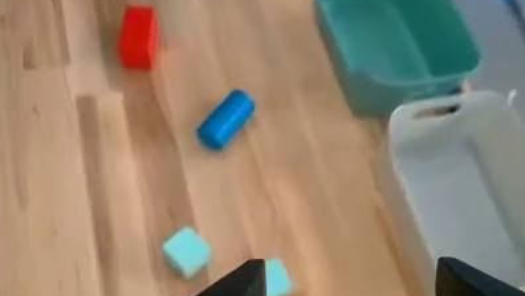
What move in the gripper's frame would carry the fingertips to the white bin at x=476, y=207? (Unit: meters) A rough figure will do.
0.17m to the right / 0.12m down / 0.35m forward
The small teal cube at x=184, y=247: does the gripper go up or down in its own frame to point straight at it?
down
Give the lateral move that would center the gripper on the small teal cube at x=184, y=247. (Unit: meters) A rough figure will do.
0.12m to the left
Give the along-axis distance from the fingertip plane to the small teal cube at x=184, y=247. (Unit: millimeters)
231mm
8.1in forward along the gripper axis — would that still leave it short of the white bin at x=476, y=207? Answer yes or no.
yes
